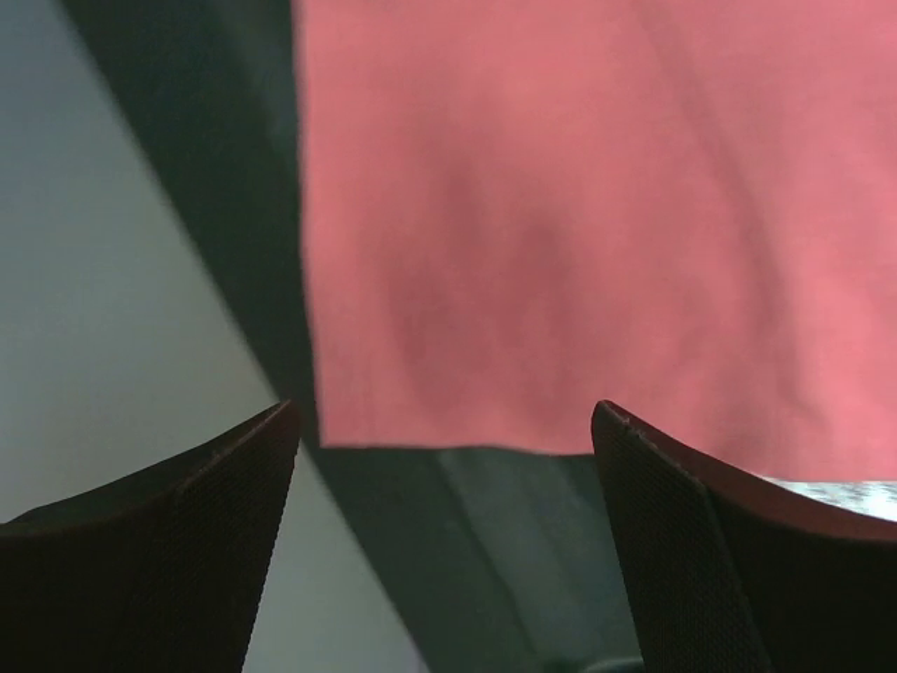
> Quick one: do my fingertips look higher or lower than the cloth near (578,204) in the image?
lower
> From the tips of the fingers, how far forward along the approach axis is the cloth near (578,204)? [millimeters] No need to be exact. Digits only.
76
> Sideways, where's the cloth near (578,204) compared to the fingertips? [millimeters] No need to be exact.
45 to the right
